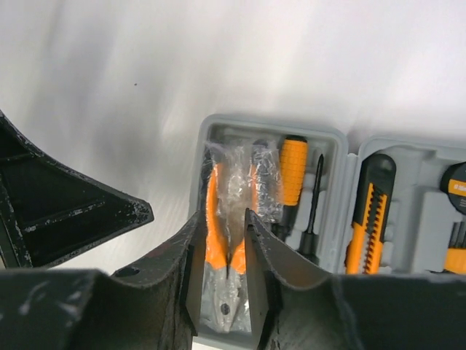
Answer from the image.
Once the picture is given a quarter turn to the left, is the plastic-wrapped pliers seen at column 231, row 175 positioned lower or higher than the orange knife seen at column 368, row 219?
Lower
If a bug swapped left and right in a detector, which object would it wrongly call the left one, the orange knife seen at column 368, row 219 or the screwdriver seen at column 292, row 171?
The orange knife
